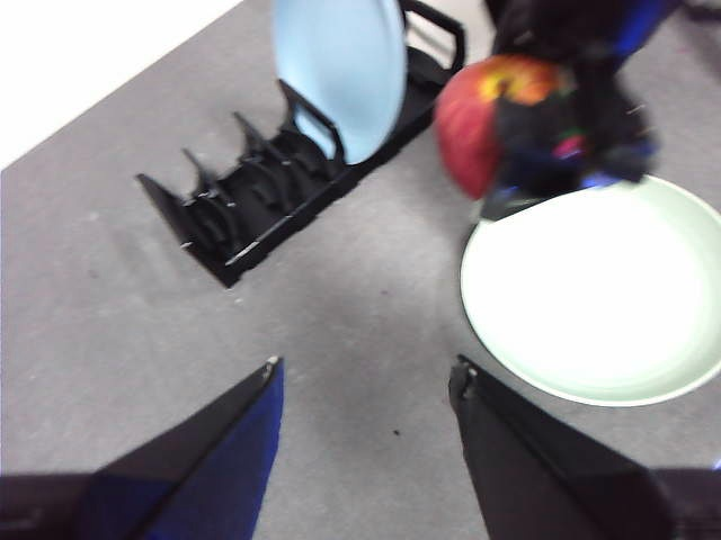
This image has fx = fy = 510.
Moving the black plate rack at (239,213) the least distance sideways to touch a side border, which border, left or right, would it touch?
left
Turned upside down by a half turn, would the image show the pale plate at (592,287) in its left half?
yes
